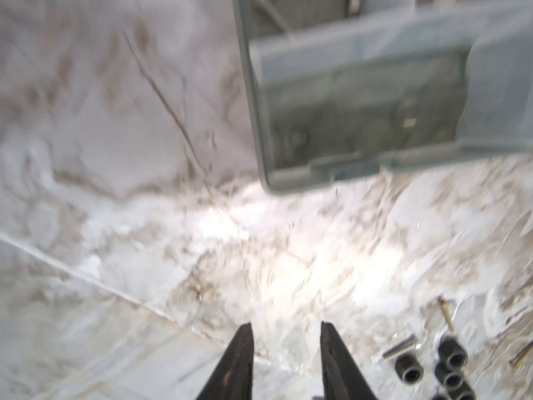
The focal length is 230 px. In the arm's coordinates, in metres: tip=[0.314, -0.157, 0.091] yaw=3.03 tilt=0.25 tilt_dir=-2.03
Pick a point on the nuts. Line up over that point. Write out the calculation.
Nuts: at (452, 357)
Where the gripper would land: (276, 252)
Error right in the picture ≈ 0.164 m
Error up in the picture ≈ -0.103 m
Picture right, in the arm's axes = (cos(yaw), sin(yaw)) = (cos(3.03), sin(3.03)) = (-0.994, 0.111)
Picture up, in the arm's axes = (-sin(yaw), cos(yaw)) = (-0.111, -0.994)
Move = error right × picture right + error up × picture up = 0.164 × (-0.994, 0.111) + (-0.103) × (-0.111, -0.994) = (-0.152, 0.121) m
Target = tip + move = (0.314, -0.157) + (-0.152, 0.121) = (0.162, -0.036) m
Distance to move = √((-0.152)² + 0.121²) = 0.194 m
Lined up before moving (within 0.02 m)? 0.194 ≥ 0.02, so no
